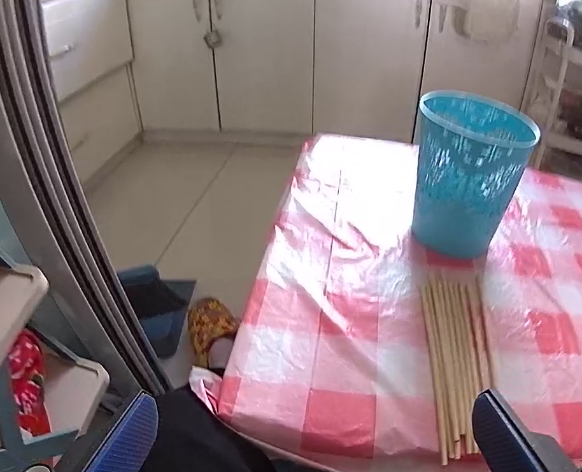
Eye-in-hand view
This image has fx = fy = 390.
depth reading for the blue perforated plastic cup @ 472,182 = 346 mm
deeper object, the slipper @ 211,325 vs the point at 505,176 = the slipper @ 211,325
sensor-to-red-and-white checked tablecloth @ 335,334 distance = 337 mm
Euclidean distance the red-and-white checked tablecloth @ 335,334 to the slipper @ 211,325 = 484 mm
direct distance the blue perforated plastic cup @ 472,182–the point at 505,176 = 36 mm
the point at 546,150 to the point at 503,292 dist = 913 mm
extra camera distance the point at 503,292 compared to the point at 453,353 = 58 mm
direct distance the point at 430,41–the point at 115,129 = 1187 mm
